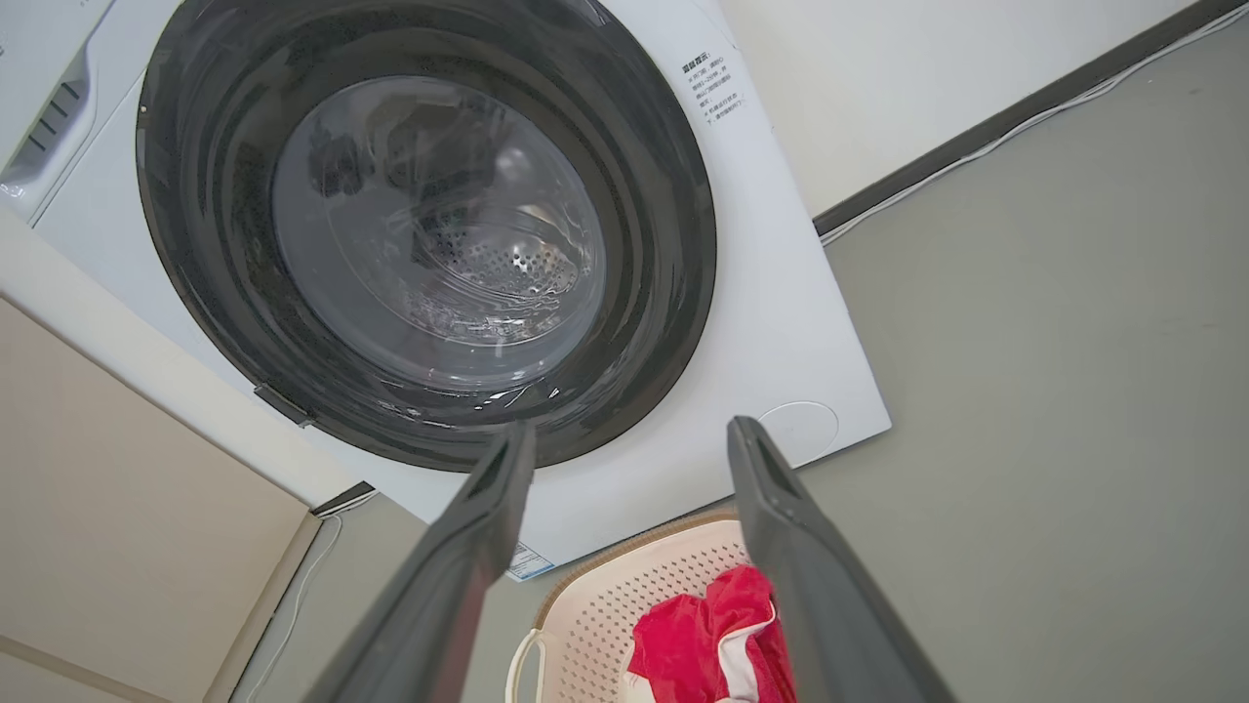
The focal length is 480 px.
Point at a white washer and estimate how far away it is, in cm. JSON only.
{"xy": [613, 96], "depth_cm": 32.7}
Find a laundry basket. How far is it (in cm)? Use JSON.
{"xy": [665, 564], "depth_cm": 52.0}
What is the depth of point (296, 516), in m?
1.22
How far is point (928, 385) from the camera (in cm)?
56.3
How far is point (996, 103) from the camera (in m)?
0.71
